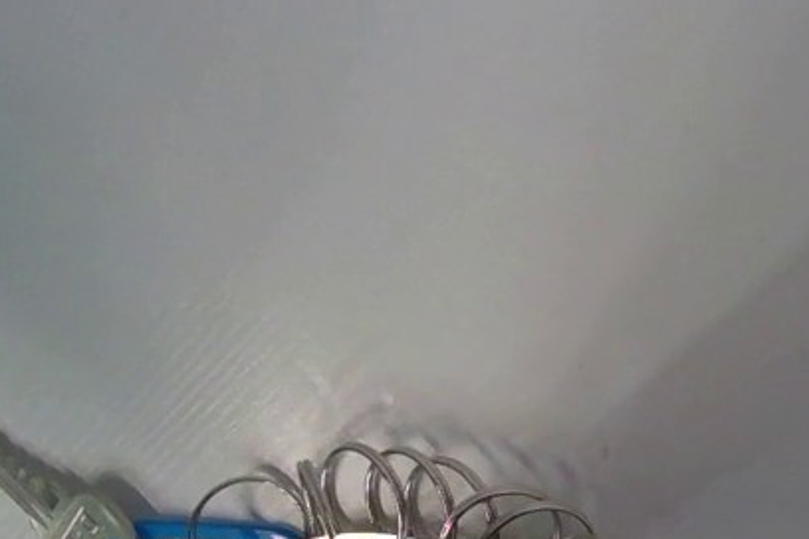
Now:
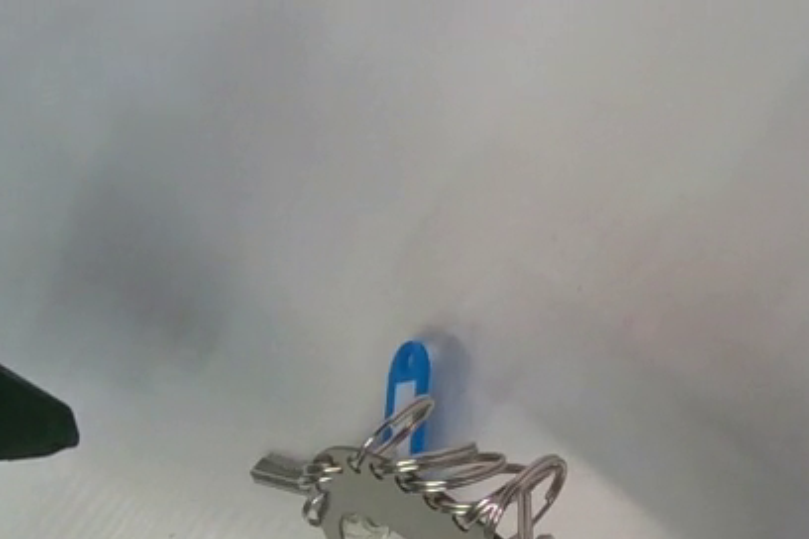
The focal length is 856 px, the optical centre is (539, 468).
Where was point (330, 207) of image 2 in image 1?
[211, 203]
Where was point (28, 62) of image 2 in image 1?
out of view
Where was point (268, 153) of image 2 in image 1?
[107, 75]
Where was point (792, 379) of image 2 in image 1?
out of view
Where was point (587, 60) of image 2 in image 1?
[686, 43]
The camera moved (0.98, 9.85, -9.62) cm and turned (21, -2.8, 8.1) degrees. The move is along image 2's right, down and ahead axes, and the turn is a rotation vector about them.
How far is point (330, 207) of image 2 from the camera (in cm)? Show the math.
Same point in image 1: (211, 203)
Lens distortion: small
Corrected for the turn = (211, 203) rotated by (-21, 2.8, -8.1) degrees = (258, 569)
Parallax in y = 569 - 207 = 362 px
Pixels from centre = 569 - 468 = 101 px
Depth = (focal length · move down - pixels from centre · move ahead) / parallax = (856 · 9.85 - 101 · (-9.62)) / 362 = (8431.6 - (-971.62)) / 362 = 9403.22 / 362 = 26.0 cm
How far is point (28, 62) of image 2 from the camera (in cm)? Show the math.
Same point in image 1: out of view, so can't triangulate
Depth by eye ≈ 29.4 cm
